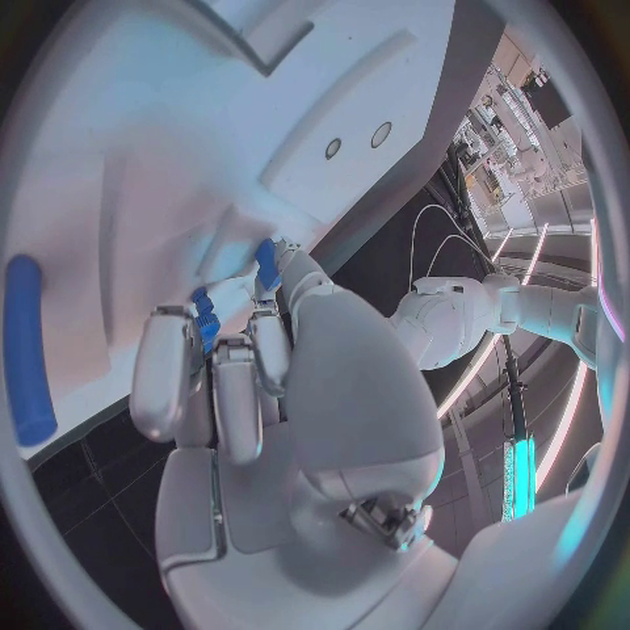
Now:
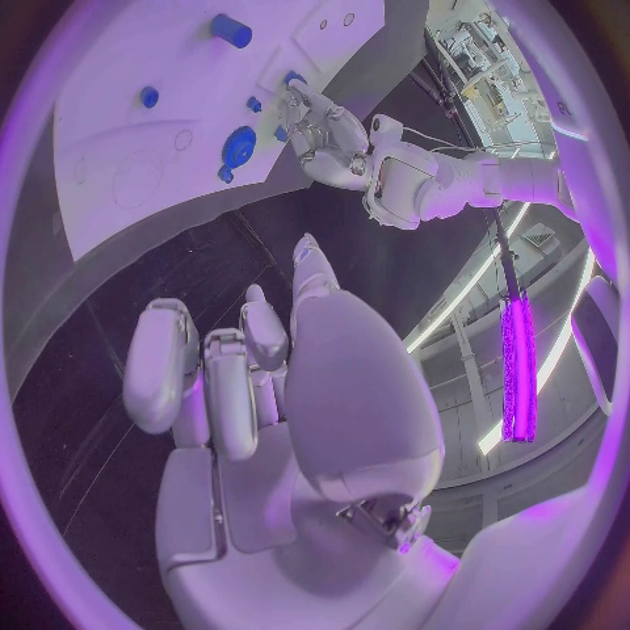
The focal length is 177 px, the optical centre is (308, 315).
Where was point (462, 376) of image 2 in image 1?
[459, 471]
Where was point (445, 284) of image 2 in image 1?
[444, 395]
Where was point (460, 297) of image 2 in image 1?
[457, 393]
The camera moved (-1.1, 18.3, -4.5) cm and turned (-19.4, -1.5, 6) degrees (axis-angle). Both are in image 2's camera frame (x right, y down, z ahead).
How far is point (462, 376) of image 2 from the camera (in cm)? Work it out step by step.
Match in image 1: (459, 471)
Lens distortion: too large to triangulate
Estimated depth ≈ 196.1 cm
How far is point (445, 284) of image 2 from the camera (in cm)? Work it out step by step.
Match in image 1: (444, 395)
Lens distortion: too large to triangulate
Estimated depth ≈ 103.9 cm
